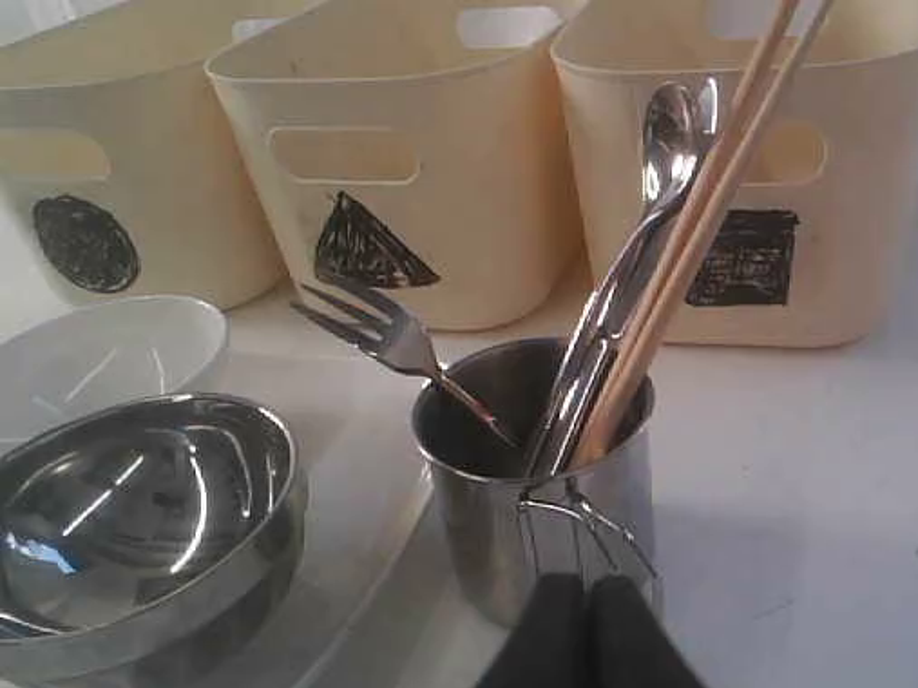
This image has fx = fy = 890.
Prompt: Would cropping away the right half of the photo leave the steel bowl at x=154, y=511 in it?
Response: yes

Prompt: Which side of the image has the steel bowl at x=154, y=511 in it, right or left?
Response: left

